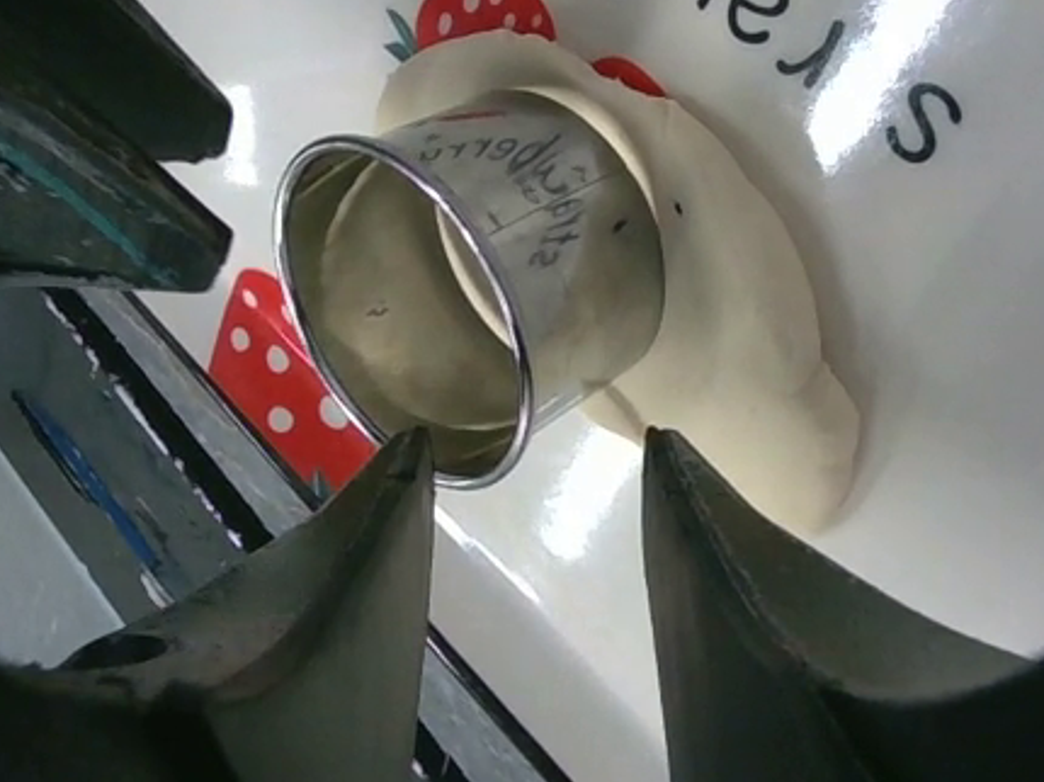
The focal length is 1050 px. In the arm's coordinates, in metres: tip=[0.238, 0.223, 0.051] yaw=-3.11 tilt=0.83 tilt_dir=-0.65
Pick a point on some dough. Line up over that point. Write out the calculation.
Dough: at (729, 384)
Where the gripper would land: (684, 366)
Error right in the picture ≈ 0.009 m
Error up in the picture ≈ 0.000 m
Picture right, in the arm's axes = (cos(yaw), sin(yaw)) = (cos(-3.11), sin(-3.11)) = (-1.000, -0.032)
Picture up, in the arm's axes = (-sin(yaw), cos(yaw)) = (0.032, -1.000)
Move = error right × picture right + error up × picture up = 0.009 × (-1.000, -0.032) + 0.000 × (0.032, -1.000) = (-0.009, 0.000) m
Goal = tip + move = (0.238, 0.223) + (-0.009, 0.000) = (0.229, 0.223) m
Length of the move = √((-0.009)² + 0.000²) = 0.009 m
Lined up before the move (within 0.02 m)? 0.009 < 0.02, so yes
